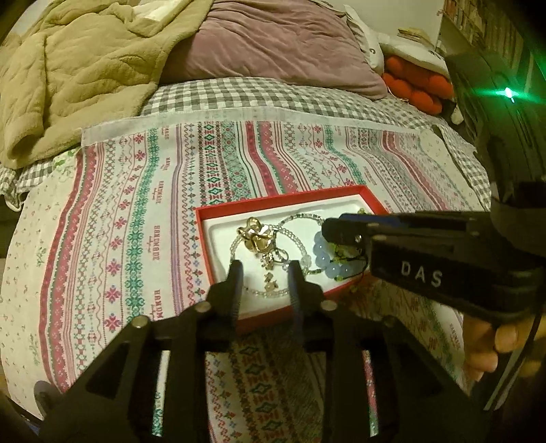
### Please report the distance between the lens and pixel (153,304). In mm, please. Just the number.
147

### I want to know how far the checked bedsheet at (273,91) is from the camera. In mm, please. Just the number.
373

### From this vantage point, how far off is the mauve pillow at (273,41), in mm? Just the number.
440

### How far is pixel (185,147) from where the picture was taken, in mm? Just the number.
284

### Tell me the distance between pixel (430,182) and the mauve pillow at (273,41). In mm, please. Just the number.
537

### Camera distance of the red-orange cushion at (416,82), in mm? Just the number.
572

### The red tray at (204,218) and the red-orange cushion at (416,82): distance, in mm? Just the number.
977

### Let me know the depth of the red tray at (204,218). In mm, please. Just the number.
163

